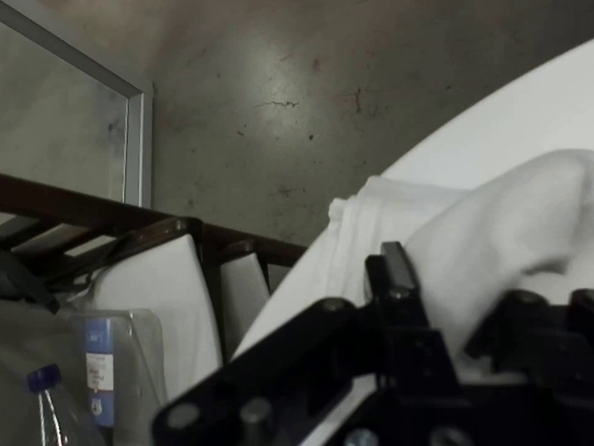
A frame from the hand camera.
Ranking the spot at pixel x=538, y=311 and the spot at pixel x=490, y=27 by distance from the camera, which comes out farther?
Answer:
The spot at pixel x=490, y=27.
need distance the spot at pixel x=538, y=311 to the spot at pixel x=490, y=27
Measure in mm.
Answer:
Approx. 1186 mm.
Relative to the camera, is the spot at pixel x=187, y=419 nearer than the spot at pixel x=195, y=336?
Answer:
Yes.
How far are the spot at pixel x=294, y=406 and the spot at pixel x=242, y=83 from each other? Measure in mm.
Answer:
Approx. 1466 mm.
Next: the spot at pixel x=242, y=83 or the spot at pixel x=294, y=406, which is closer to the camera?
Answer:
The spot at pixel x=294, y=406.
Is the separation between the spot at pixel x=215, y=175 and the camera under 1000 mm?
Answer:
No.
